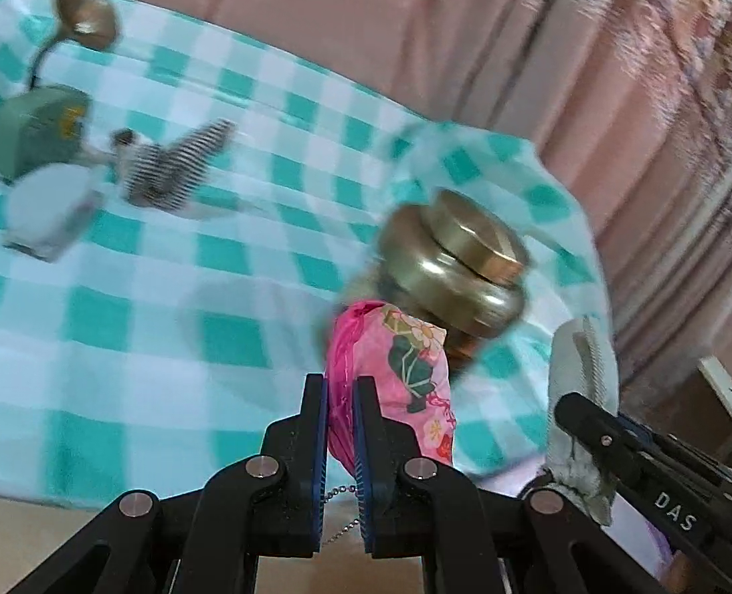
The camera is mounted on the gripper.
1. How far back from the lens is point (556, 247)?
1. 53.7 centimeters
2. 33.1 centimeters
1
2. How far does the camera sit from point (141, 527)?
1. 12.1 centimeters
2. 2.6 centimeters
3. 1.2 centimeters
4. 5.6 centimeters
4
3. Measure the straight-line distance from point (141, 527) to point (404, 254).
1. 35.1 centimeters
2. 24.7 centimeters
2
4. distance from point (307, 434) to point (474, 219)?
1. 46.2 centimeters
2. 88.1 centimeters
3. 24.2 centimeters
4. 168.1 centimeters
3
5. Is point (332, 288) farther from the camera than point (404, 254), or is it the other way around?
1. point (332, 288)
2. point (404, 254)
1
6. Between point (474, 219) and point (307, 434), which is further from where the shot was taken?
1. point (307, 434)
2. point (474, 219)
2
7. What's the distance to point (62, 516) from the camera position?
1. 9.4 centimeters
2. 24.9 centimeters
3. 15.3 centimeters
3
